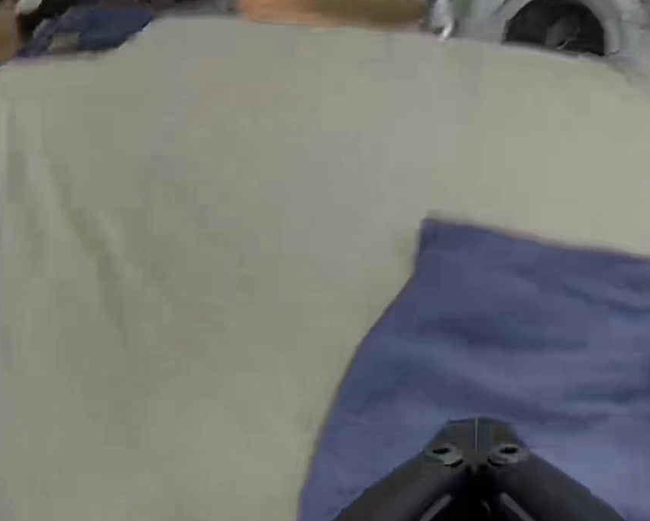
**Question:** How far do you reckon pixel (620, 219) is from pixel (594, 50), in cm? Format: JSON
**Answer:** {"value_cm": 109.6}

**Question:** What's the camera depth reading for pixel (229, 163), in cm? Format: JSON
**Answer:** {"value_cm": 45.8}

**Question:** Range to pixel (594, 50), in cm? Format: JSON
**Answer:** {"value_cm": 109.3}

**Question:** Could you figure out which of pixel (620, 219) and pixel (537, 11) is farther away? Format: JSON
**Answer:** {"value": "pixel (537, 11)"}

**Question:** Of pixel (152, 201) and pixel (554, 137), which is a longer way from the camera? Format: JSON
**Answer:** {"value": "pixel (554, 137)"}

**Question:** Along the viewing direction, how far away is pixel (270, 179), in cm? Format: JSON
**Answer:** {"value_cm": 43.5}

